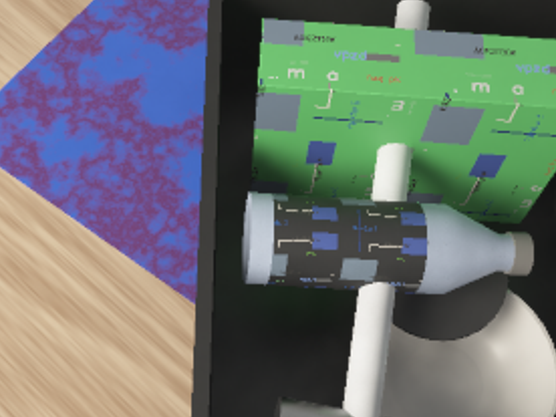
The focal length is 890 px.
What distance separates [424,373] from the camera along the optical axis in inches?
26.78

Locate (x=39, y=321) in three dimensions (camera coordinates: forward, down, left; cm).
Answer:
(68.6, 8.7, 18.5)

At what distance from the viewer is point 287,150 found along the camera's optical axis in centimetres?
66.2

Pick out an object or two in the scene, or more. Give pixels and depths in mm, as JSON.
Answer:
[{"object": "hammer", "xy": [369, 347], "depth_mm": 600}, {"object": "bottle", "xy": [371, 244], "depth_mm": 602}, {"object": "box", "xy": [424, 101], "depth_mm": 597}]

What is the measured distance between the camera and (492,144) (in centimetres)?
63.9

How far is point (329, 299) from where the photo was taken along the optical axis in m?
0.707

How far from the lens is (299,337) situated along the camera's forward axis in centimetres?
69.1

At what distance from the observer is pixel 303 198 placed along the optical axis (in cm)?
61.6

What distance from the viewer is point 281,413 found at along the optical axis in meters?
0.577

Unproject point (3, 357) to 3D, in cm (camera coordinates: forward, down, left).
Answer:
(67.1, 11.3, 20.9)

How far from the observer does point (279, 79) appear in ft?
1.943
